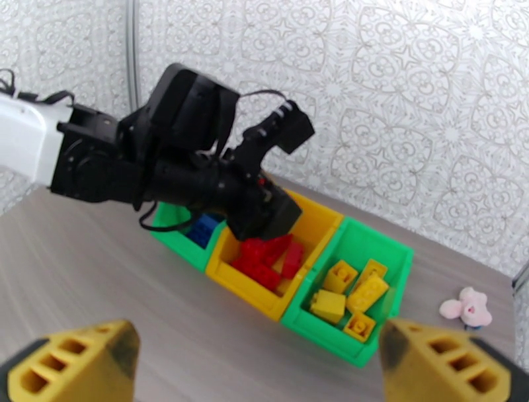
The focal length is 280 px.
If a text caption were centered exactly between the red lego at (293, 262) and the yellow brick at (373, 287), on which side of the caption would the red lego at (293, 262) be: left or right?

left

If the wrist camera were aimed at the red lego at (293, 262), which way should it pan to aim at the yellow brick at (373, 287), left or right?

right

